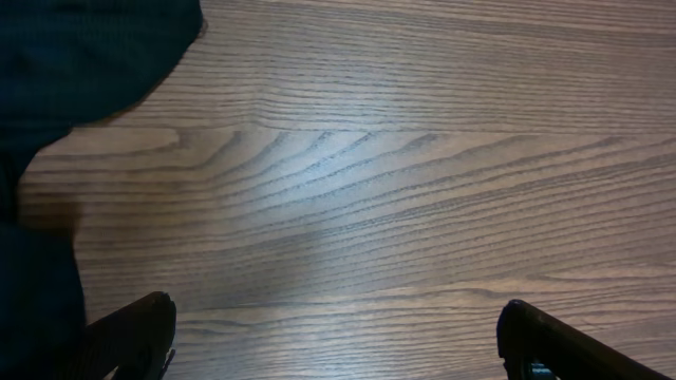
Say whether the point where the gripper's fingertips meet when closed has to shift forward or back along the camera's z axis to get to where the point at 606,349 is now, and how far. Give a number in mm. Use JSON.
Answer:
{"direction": "back", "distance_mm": 30}

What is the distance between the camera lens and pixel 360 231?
25.5cm

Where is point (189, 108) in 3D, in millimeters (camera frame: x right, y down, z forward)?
(-99, -55, 226)

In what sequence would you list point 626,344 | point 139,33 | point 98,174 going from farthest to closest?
point 626,344, point 98,174, point 139,33

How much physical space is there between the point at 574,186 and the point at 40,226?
1.313 feet

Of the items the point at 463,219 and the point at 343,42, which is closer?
the point at 343,42

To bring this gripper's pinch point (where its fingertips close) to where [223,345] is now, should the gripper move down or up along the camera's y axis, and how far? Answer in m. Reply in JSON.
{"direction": "down", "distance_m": 0.073}

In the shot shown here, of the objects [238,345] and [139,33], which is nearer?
[139,33]

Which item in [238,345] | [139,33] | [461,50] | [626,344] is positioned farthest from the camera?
[626,344]

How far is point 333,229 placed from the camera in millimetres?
250

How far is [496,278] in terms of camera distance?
0.28 meters

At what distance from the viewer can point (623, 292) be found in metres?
0.31

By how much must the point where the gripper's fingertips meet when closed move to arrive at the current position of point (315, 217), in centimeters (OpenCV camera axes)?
(-1.6, -1.4, 15.2)

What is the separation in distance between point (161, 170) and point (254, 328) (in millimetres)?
125

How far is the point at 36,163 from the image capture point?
207mm

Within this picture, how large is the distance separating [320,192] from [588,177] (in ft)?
0.79

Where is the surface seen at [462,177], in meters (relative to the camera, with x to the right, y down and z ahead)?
(0.098, -0.010, 0.273)

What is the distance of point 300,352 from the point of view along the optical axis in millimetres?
247

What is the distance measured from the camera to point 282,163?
24.1cm

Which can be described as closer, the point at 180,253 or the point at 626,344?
the point at 180,253

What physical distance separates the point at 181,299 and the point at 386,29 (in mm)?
241

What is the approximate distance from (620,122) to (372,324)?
28.6 centimetres

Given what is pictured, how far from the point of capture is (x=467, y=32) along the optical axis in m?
0.27

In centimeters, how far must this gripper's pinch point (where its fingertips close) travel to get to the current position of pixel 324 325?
16.8

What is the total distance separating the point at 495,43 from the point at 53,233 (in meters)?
0.34

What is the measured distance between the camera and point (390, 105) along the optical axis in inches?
10.15

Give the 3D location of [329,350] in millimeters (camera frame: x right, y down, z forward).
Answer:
(-7, 118, 252)
